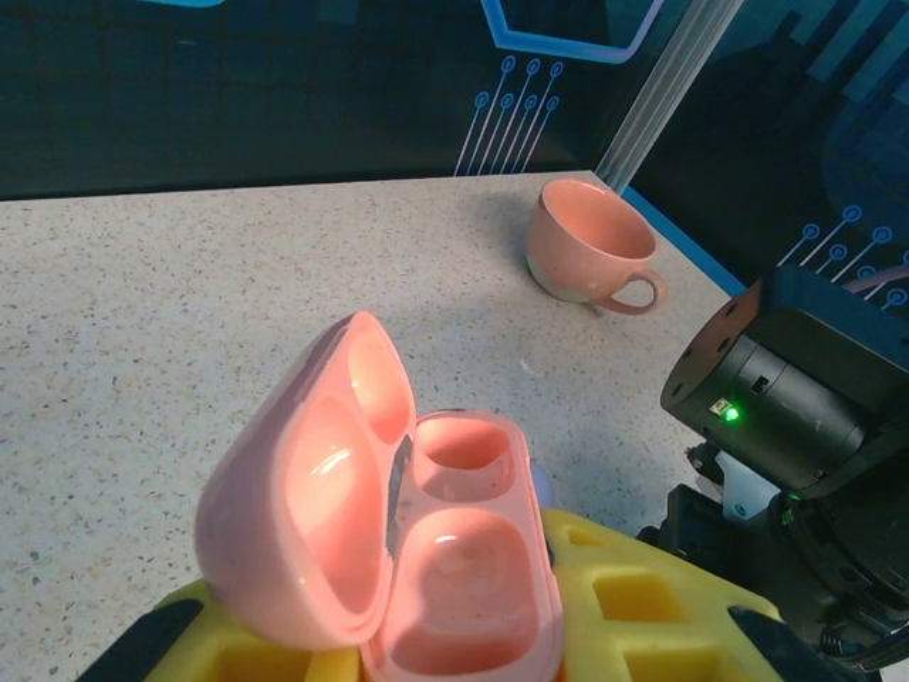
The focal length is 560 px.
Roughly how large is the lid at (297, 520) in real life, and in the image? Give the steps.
Real span: about 4.2 cm
Edge pixels: (279, 643), (327, 331)
Apparent span = sqrt((327 - 279)^2 + (643 - 331)^2) = 316 px
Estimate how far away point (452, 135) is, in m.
0.59
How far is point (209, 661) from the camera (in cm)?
5.7
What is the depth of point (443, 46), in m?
0.50
